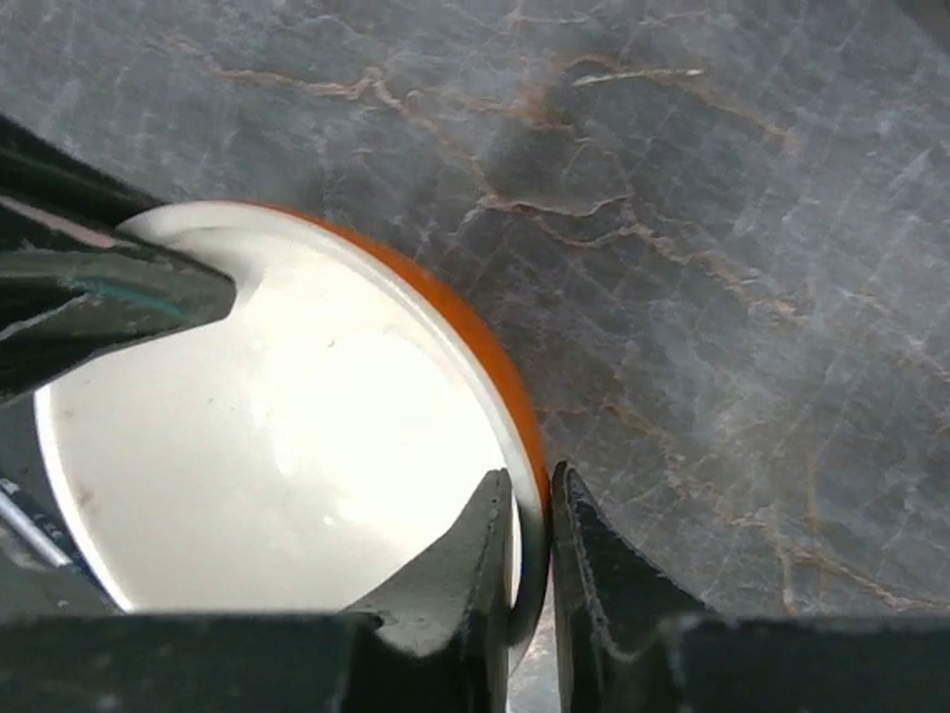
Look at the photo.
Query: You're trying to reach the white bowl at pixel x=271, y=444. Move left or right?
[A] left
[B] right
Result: A
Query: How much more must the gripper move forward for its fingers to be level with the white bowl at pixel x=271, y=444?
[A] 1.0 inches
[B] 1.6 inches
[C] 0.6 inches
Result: A
